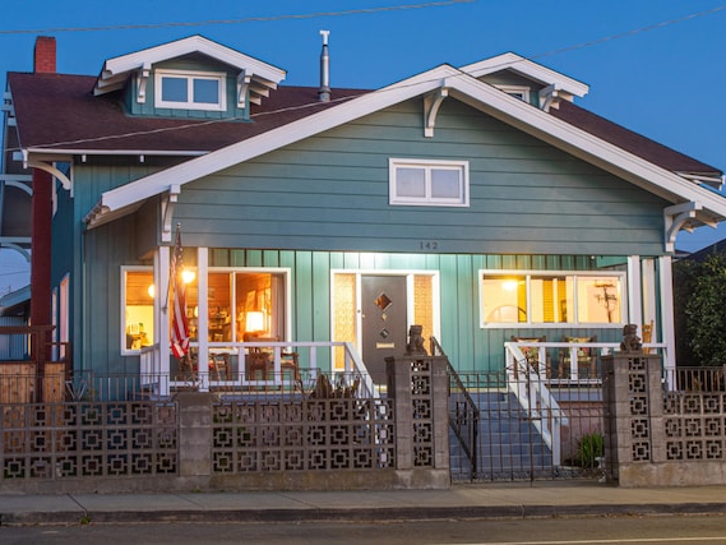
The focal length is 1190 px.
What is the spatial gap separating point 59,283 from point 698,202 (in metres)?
12.9

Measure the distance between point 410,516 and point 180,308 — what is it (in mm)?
6463

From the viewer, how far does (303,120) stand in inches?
778

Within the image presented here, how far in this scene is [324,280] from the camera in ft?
71.9

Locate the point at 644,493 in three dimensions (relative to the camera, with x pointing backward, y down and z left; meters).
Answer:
(-15.83, 2.93, -3.75)

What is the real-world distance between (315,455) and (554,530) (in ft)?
13.0

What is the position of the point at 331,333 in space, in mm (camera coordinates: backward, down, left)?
(-21734, 1118, 582)

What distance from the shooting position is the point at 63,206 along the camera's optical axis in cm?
2389

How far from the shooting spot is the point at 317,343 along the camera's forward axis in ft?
65.9

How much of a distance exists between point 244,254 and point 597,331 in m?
7.03

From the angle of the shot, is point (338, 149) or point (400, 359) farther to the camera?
point (338, 149)

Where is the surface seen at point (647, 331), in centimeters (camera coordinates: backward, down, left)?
(-2192, 108, -524)

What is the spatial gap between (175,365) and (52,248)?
710 centimetres

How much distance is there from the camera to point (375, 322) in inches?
873

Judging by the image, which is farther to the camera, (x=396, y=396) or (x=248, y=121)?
(x=248, y=121)

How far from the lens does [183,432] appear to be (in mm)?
15186

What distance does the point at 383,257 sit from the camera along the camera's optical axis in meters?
22.3

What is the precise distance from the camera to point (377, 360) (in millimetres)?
22188

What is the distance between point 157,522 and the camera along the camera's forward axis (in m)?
13.0

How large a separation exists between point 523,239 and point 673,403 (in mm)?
5082
